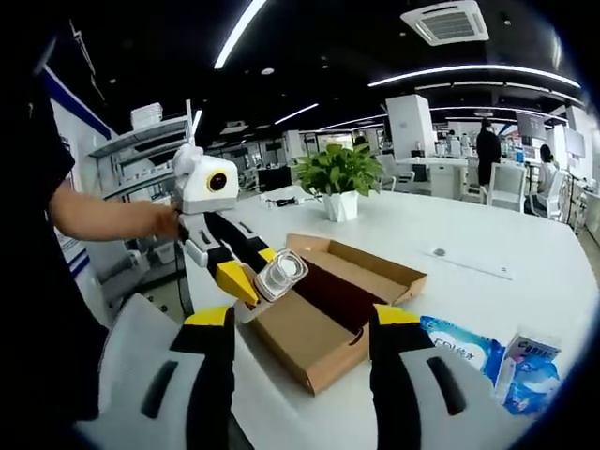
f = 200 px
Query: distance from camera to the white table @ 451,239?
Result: I'd estimate 49.8 centimeters.
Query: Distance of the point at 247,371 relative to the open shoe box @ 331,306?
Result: It comes to 20.5 centimeters.
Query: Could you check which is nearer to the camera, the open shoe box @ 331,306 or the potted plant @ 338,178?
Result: Looks like the open shoe box.
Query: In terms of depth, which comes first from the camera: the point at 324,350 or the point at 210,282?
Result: Going with the point at 324,350.
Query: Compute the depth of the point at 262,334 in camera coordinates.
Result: Depth: 29.8 centimeters.
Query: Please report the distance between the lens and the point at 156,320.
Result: The camera is 24.1 centimeters from the point at 156,320.
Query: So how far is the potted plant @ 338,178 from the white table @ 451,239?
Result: The distance is about 46.4 centimeters.
